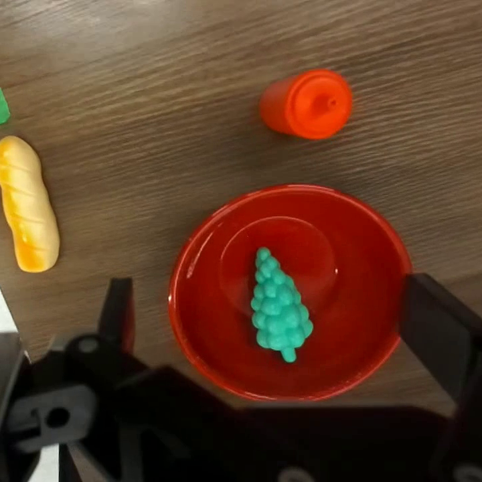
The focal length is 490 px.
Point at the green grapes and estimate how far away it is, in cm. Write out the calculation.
Pixel: (280, 308)
Edge pixels: (265, 247), (291, 362)
Apparent size = √((291 - 265)² + (362 - 247)²) = 118 px
Real size ≈ 9.4 cm
Distance from the camera = focal length · real size / apparent size = 490 · 9.4 / 118 = 39.0 cm
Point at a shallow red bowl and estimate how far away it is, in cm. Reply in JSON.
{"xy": [357, 268], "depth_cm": 36.5}
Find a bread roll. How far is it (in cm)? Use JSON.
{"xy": [27, 203], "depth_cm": 34.9}
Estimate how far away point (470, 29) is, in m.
0.32
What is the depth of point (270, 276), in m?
0.36
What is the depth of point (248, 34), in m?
0.33
